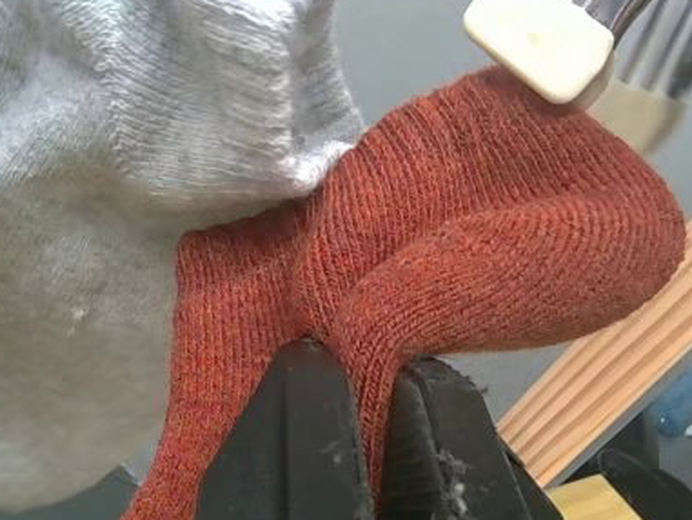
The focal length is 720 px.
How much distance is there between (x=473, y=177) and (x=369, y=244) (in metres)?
0.02

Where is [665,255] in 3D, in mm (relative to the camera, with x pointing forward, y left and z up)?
(101, -43, 0)

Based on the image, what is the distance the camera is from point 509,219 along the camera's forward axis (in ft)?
0.32

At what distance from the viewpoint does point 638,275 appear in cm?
9.9

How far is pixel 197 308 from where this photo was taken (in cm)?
10.9

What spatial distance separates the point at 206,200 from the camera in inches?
4.42

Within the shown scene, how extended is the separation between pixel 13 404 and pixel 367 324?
0.12 m

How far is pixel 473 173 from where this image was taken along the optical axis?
0.344 ft

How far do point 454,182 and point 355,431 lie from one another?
46 mm

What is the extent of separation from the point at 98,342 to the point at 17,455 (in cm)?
6.3

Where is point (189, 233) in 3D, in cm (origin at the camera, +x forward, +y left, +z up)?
(11.7, 2.6, 0.4)

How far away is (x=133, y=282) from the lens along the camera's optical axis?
133 mm

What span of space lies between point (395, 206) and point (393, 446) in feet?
0.12

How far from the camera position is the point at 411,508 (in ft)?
0.23

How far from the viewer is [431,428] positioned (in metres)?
0.07

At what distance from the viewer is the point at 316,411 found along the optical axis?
0.07 metres

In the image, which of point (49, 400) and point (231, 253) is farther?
point (49, 400)

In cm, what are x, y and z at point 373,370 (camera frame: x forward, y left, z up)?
(8.5, -0.3, -1.3)

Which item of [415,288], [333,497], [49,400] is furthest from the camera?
[49,400]

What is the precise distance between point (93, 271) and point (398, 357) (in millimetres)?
74

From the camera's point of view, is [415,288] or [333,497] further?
[415,288]

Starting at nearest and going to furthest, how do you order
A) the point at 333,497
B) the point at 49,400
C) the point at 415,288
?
1. the point at 333,497
2. the point at 415,288
3. the point at 49,400

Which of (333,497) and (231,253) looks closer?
(333,497)
